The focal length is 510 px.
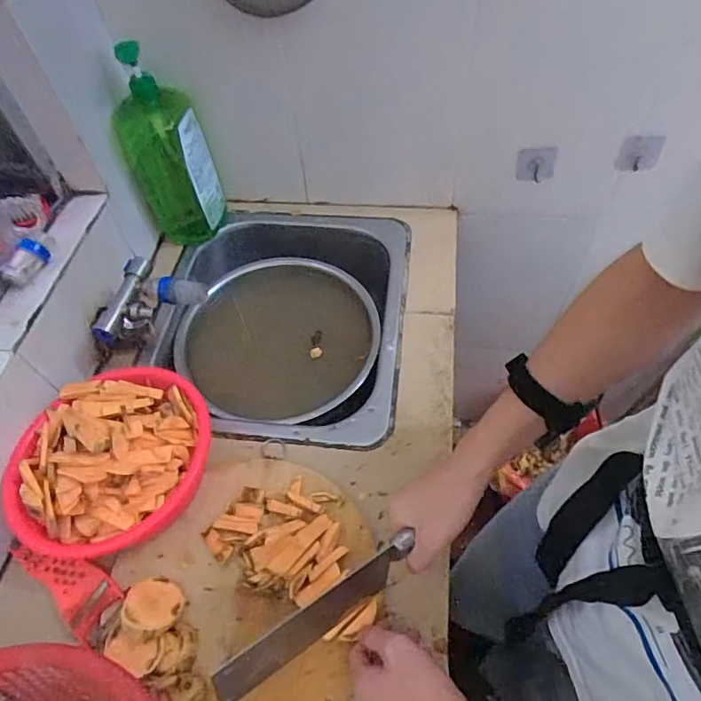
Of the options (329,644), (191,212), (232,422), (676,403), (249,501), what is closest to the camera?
(676,403)

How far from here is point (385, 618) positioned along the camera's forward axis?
534mm

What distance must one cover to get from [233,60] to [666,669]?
30.20 inches

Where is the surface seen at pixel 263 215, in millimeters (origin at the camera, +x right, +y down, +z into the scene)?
(-149, -233, 882)

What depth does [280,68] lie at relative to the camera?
684 millimetres

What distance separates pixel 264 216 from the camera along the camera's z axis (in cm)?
88.1

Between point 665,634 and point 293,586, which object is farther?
point 293,586

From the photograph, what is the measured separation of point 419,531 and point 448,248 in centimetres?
56.7

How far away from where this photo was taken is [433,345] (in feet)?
2.43

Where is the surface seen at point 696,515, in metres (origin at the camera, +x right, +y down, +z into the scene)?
(0.199, 0.095, 0.294)

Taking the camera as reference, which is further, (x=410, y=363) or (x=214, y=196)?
(x=214, y=196)

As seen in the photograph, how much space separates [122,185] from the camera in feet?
2.34

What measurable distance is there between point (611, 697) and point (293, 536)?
1.038 feet

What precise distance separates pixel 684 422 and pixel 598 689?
243 mm

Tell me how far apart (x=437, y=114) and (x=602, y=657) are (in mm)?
702

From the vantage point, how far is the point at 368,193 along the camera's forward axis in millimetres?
875

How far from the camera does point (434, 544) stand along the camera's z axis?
0.47m

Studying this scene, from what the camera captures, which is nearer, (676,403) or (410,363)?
(676,403)

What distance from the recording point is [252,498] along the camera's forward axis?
0.60 meters

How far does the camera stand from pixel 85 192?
2.293 ft

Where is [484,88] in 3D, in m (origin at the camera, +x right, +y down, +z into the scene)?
(0.189, -0.372, 0.726)

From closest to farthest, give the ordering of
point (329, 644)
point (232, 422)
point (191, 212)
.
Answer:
point (329, 644) → point (232, 422) → point (191, 212)

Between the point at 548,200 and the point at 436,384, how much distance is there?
1.284 ft
